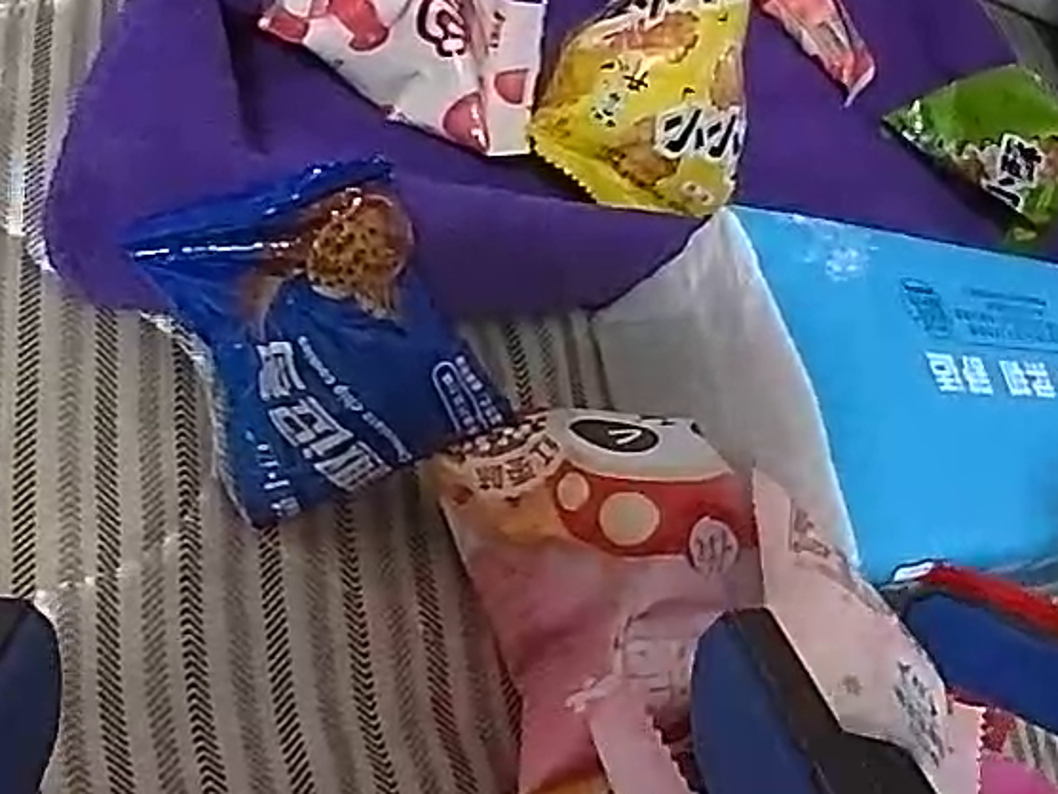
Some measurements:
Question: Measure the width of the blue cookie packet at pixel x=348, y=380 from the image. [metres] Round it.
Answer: 0.04 metres.

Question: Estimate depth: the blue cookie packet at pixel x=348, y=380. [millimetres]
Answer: 210 millimetres.

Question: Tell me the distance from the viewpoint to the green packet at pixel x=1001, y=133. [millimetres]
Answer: 348 millimetres.

